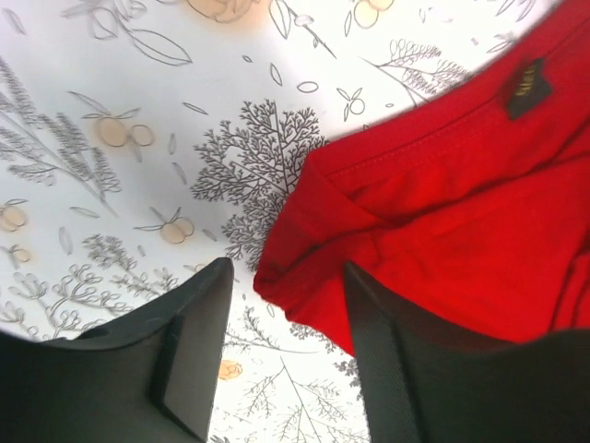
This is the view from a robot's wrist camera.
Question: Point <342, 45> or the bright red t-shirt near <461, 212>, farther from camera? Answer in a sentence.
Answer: In terms of distance to the camera, between point <342, 45> and the bright red t-shirt near <461, 212> the larger belongs to the bright red t-shirt near <461, 212>.

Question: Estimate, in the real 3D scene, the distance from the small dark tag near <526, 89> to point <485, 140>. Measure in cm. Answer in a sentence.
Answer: Measured in 3D, the distance from the small dark tag near <526, 89> to point <485, 140> is 2.1 cm.

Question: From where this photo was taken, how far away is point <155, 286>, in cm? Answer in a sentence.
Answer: The camera sees point <155, 286> at a depth of 17.2 cm.

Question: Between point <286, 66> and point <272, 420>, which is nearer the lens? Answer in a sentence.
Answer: Between point <272, 420> and point <286, 66>, the one closer to the camera is point <286, 66>.

